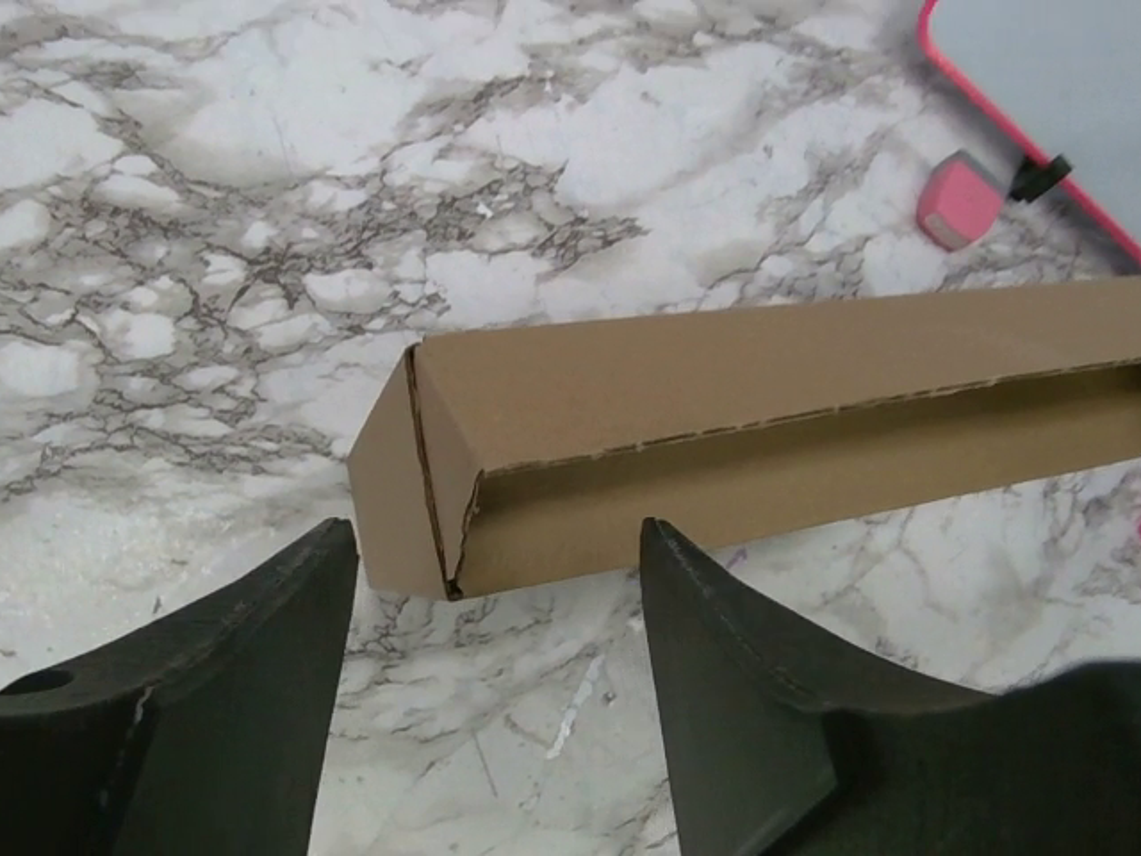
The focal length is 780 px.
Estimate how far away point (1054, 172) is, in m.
0.484
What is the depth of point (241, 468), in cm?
34.0
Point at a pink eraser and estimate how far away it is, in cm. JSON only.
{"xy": [958, 205], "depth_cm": 47.2}
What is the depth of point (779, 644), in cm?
8.6
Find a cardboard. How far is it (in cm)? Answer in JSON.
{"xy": [854, 370], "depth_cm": 19.6}
